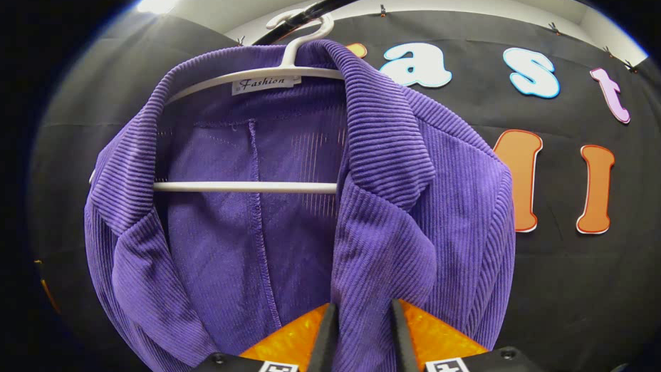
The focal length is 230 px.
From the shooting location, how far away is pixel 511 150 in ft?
1.555

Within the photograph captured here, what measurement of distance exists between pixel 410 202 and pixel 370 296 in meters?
0.072

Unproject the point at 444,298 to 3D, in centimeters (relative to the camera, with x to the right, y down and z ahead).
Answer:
(8.2, 9.4, 13.4)

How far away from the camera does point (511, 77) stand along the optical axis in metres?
0.476

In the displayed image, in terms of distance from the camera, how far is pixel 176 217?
0.153 metres

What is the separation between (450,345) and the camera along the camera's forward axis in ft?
0.210

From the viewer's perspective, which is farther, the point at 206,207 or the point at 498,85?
the point at 498,85

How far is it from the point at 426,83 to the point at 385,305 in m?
0.733

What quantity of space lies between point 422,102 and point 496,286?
0.626 feet

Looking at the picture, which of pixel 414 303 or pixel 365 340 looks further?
pixel 414 303

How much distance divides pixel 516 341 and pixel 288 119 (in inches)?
35.68

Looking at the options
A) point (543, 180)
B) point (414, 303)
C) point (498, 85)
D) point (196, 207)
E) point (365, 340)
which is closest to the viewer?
point (365, 340)

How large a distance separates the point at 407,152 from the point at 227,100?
14.7 cm

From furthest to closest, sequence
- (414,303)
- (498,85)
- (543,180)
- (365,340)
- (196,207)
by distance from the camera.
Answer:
(498,85) → (543,180) → (196,207) → (414,303) → (365,340)

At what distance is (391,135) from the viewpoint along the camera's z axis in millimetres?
136

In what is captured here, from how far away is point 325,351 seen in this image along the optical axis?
0.249 ft

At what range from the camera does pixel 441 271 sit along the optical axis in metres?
0.142

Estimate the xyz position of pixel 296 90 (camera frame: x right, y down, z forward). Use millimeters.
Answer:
(-28, -85, 163)

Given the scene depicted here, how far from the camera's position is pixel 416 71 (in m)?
0.643

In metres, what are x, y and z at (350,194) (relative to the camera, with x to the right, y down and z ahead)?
(0.011, 0.005, 0.134)

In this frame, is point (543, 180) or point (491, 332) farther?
point (543, 180)

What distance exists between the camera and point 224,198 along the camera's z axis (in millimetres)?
165

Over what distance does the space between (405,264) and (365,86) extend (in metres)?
0.132
